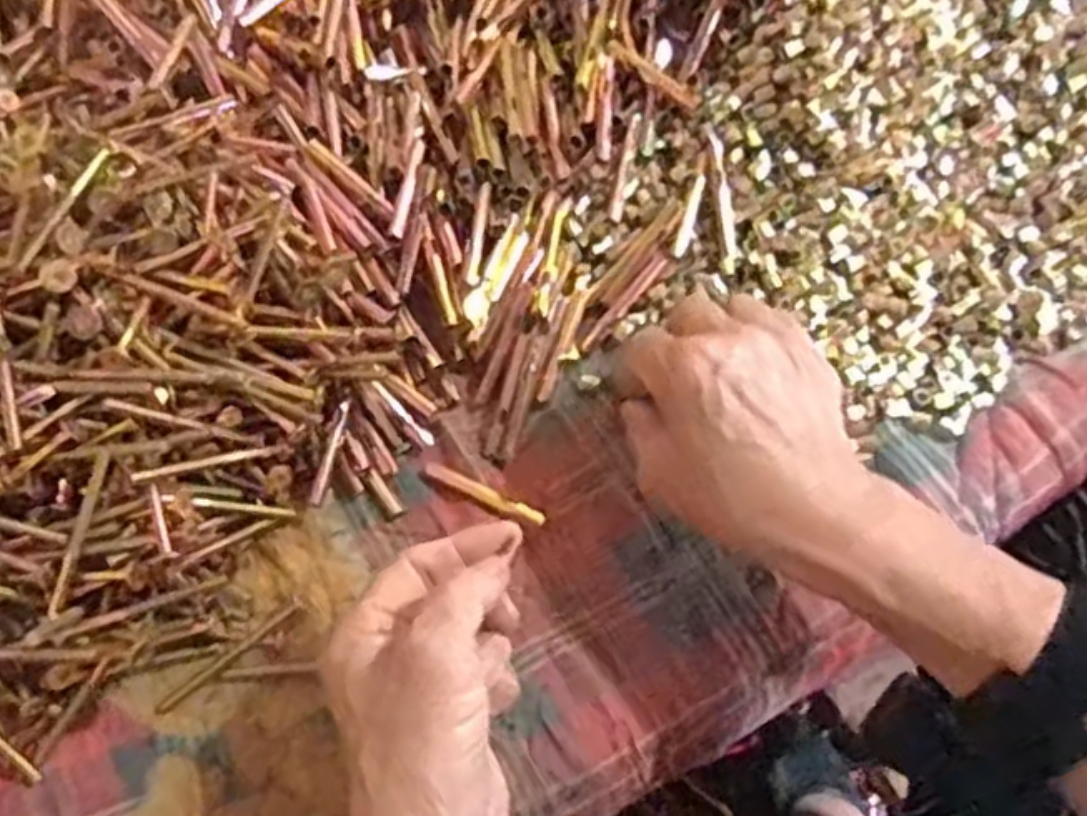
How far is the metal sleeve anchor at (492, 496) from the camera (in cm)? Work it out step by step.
Edge pixels: (424, 466), (542, 526)
Actual span: about 5.8 cm
Span in the image = sqrt((542 - 424)^2 + (526 - 466)^2) = 132 px
Focal length: about 1030 px
Distance from the camera = focal length * actual span / span in the image = 1030 * 5.8 / 132 = 45.3 cm
